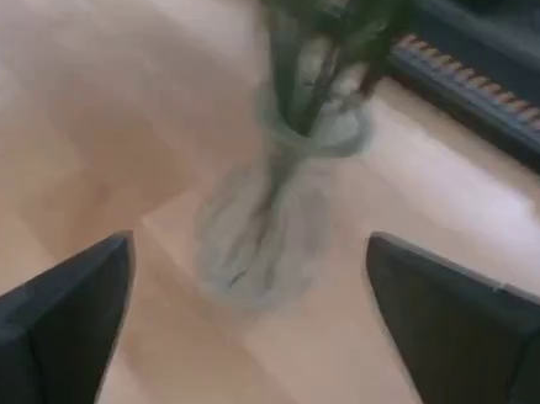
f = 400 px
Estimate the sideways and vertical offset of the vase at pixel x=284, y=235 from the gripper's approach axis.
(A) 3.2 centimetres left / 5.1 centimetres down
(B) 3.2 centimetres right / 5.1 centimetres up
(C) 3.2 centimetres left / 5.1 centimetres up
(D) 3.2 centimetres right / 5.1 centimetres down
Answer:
(D)
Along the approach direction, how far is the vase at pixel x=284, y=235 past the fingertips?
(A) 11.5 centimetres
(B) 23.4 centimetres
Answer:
(A)
